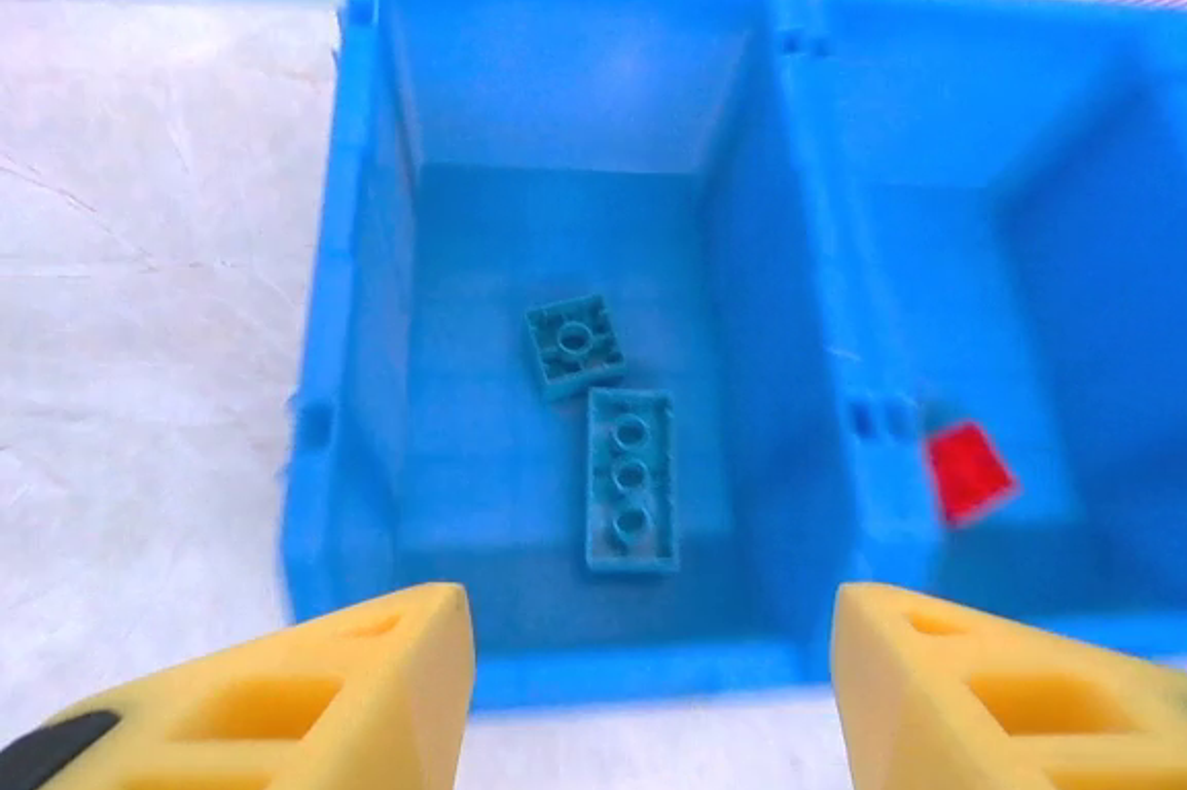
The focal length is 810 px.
Please work out how wide the blue brick at (628, 488) is. (in centimeters) Number only.
=> 3.1
How long would a straight line from the red lego at (972, 474) to the blue brick at (628, 488) be (centimeters)? Number only.
=> 13.6
I'm curious how long the blue brick at (628, 488) is. (in centimeters) Number only.
=> 6.5
Give the depth of the red lego relative to the camera. (in centimeters) Number only.
=> 31.6
How far off is the blue brick at (628, 488) from whoever took this picture (centimeters)? Number only.
=> 29.4
